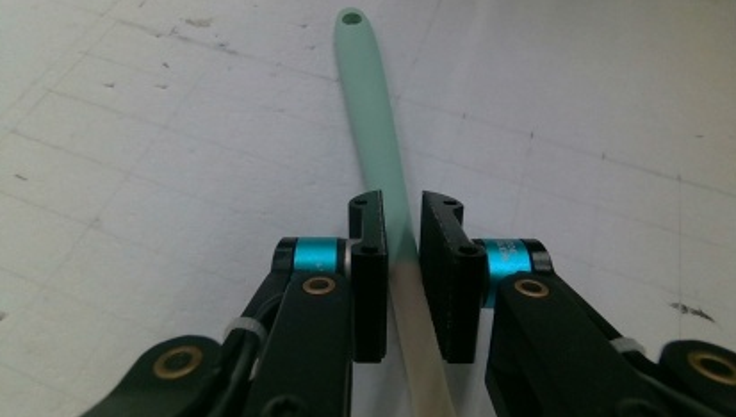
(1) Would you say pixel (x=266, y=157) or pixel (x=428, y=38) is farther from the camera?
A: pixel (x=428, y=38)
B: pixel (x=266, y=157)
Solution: A: pixel (x=428, y=38)
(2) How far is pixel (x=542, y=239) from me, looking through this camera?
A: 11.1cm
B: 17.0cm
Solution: A: 11.1cm
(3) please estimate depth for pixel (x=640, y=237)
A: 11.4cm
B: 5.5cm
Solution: A: 11.4cm
